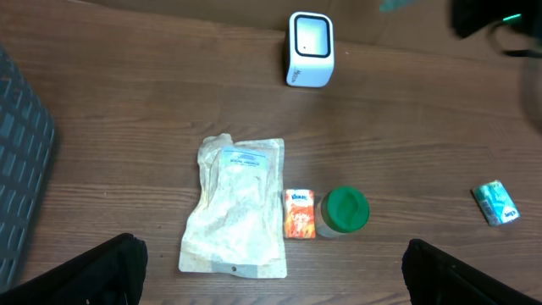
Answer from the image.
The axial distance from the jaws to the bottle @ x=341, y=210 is 24.6 cm.
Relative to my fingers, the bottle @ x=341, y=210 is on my right.
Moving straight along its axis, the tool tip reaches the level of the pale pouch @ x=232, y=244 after 23.2 cm.
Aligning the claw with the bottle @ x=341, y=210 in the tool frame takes 9.9 cm right and 17.3 cm down.
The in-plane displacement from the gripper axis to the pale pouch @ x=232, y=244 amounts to 5.8 cm left and 22.5 cm down.
